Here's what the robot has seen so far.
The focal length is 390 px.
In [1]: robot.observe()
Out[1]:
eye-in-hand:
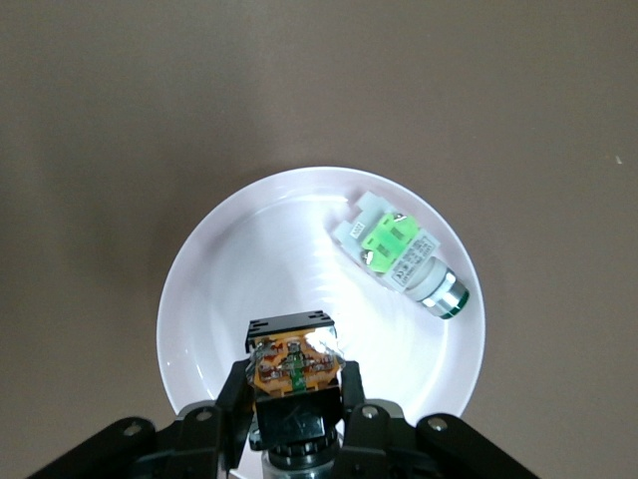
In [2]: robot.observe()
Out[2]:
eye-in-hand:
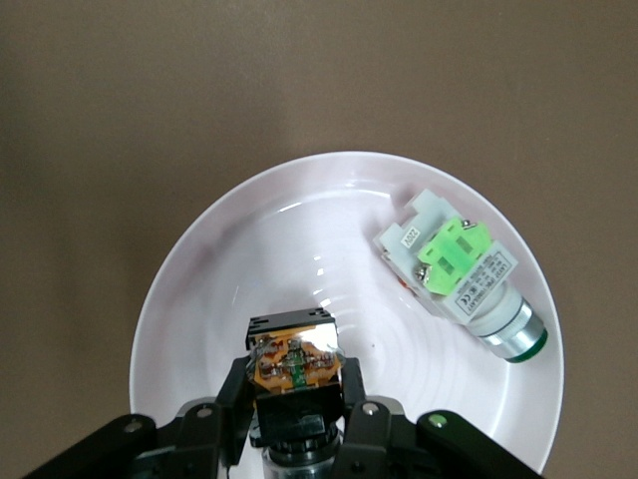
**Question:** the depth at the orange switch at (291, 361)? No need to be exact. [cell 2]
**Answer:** 0.14 meters

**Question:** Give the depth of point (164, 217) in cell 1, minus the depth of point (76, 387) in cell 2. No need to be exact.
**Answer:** 0.06 meters

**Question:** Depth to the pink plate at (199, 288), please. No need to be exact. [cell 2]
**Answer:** 0.16 meters

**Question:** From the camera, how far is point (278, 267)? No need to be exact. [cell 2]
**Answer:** 0.17 meters

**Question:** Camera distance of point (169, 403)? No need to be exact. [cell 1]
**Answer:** 0.22 meters

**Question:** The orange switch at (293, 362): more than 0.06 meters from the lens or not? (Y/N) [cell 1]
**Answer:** Y

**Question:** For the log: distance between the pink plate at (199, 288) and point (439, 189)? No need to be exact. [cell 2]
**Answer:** 0.11 meters

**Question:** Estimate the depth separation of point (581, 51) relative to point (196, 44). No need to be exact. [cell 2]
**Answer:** 0.03 meters

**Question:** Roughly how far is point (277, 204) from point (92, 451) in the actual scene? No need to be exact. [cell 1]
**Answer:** 0.15 meters

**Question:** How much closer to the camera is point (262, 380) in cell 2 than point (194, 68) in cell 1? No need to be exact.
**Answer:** 0.08 meters

